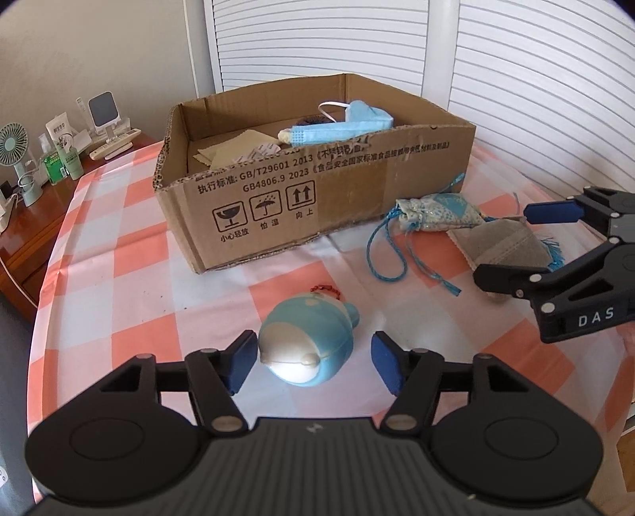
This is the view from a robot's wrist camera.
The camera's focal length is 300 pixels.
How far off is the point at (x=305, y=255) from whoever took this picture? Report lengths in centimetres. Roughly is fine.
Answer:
Close to 22 centimetres.
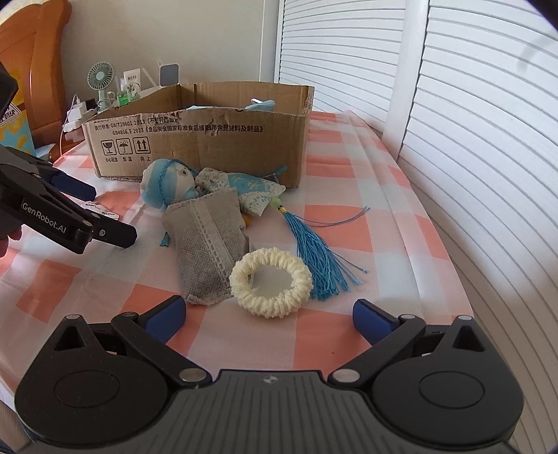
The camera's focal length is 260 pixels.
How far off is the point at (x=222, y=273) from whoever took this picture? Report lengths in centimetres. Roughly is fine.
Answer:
Close to 16 centimetres.
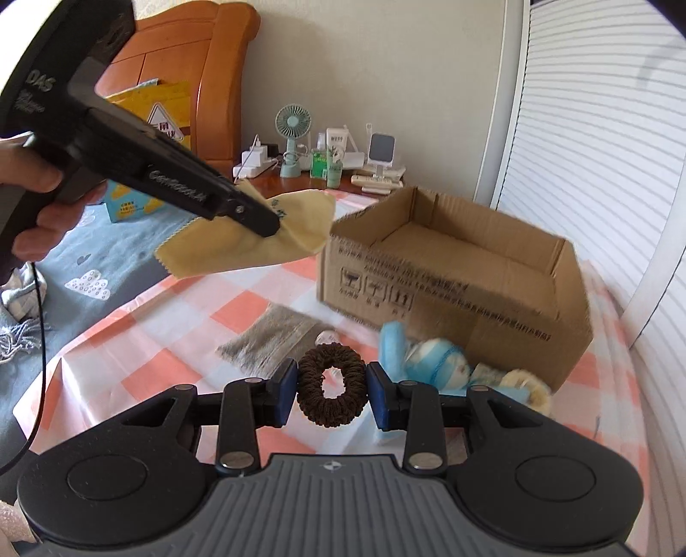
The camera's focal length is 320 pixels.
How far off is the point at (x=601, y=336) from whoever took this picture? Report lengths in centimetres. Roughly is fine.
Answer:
Close to 29 centimetres.
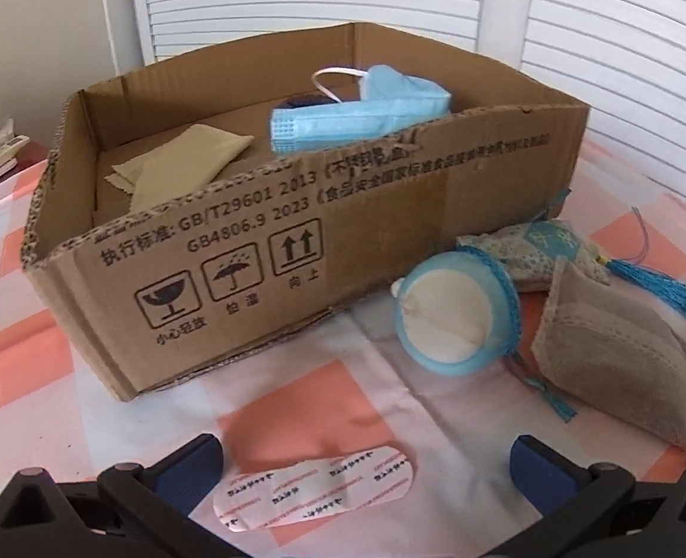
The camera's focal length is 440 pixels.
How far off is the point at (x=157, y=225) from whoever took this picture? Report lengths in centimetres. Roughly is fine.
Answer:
Close to 12 centimetres.
